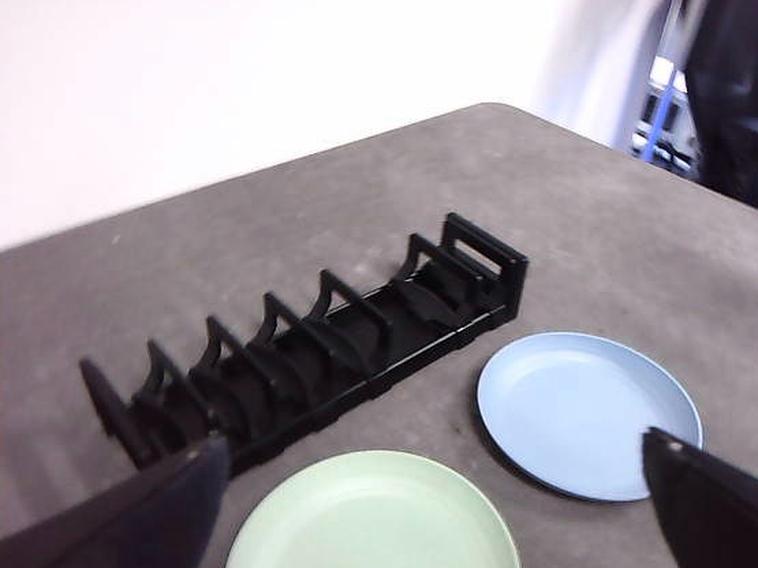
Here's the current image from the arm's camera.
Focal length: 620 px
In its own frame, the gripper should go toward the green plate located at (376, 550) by 0.045 m to the left and 0.245 m down.
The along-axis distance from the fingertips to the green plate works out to 0.258 m.
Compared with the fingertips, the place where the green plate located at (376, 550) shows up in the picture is lower.
